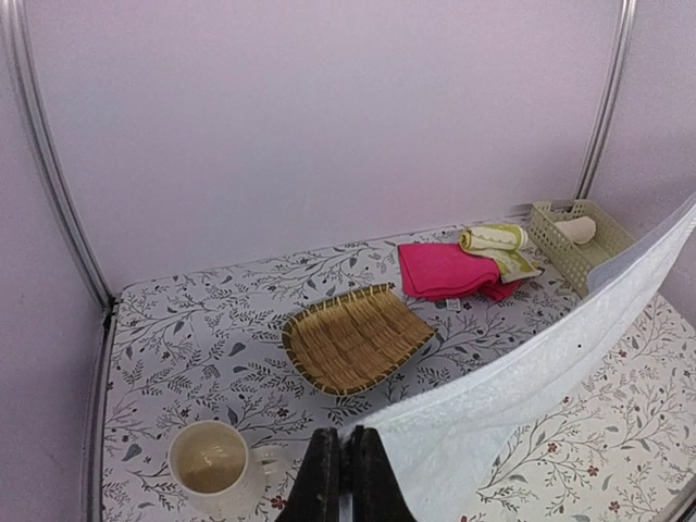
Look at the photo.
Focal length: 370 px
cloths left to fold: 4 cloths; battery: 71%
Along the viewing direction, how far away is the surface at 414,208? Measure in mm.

759 mm

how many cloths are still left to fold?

4 cloths

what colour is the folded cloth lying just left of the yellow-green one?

bright pink

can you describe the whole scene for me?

a table with a floral cover sits between plain pale panels, with a mug at the front left and a woven bamboo-like tray near the middle. folded pink and green-patterned cloths lie towards the back, next to a light plastic basket with a pale roll-shaped thing in it. a black gripper at the bottom is pinching a white cloth that stretches up to the right.

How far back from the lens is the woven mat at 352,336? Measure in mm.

560 mm

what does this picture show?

a dark gripper holding a white cloth over a table with a mug, a woven tray, some folded cloths and a small basket on it.

